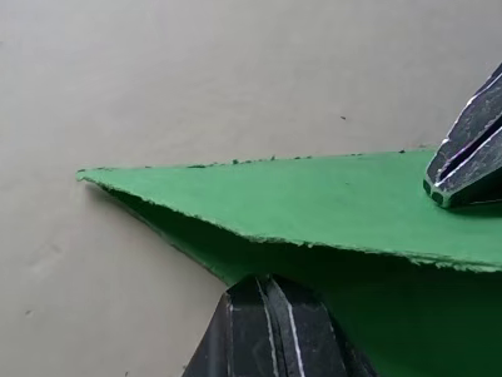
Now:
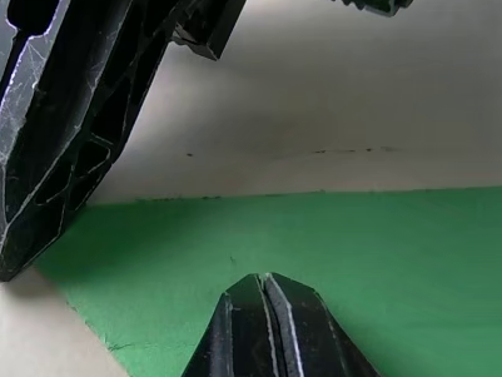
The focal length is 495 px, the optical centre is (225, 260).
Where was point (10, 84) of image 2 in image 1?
moved
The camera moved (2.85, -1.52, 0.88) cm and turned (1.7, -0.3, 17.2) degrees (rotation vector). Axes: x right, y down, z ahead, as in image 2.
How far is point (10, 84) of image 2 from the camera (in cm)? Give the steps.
Match in image 1: it moved, so can't triangulate
Depth by eye: about 9.1 cm
